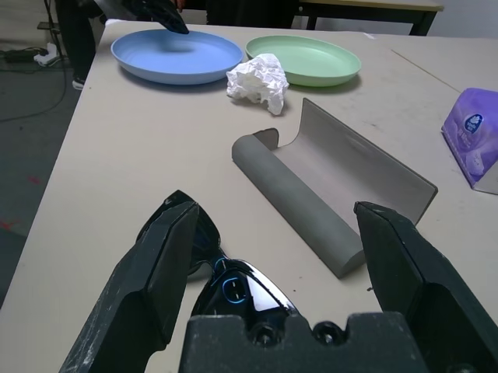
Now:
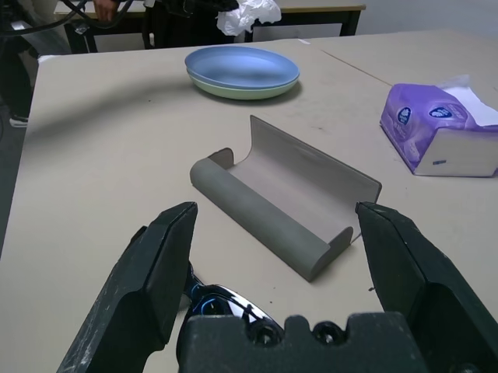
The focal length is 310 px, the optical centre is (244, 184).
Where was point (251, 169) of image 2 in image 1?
[295, 155]
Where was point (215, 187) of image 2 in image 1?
[255, 165]
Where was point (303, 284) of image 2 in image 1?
[331, 280]
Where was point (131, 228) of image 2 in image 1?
[167, 191]
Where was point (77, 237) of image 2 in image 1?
[114, 190]
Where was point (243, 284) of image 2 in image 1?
[270, 265]
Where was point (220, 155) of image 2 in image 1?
[266, 134]
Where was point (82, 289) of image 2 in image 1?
[110, 240]
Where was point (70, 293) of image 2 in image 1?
[99, 241]
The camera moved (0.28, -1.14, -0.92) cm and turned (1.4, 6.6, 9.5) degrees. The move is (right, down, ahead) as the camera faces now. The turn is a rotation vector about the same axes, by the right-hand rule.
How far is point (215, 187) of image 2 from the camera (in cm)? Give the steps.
Same point in image 1: (255, 165)
Lens distortion: small
With the camera's turn undone = (255, 165) rotated by (-1.4, -6.6, -9.5) degrees = (217, 174)
Disparity in y = 174 - 187 = -13 px
Pixels from centre = 174 - 184 = -10 px
Depth = (focal length × move down - pixels from centre × move ahead) / disparity = (310 × (-1.14) - (-10) × (-0.92)) / (-13) = (-353.4 - 9.2) / (-13) = -362.6 / (-13) = 27.9 cm
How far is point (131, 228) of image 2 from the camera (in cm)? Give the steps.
Same point in image 1: (167, 191)
Lens distortion: small
With the camera's turn undone = (167, 191) rotated by (-1.4, -6.6, -9.5) degrees = (131, 215)
Disparity in y = 215 - 228 = -13 px
Pixels from centre = 215 - 184 = 31 px
Depth = (focal length × move down - pixels from centre × move ahead) / disparity = (310 × (-1.14) - 31 × (-0.92)) / (-13) = (-353.4 - (-28.52)) / (-13) = -324.88 / (-13) = 25.0 cm
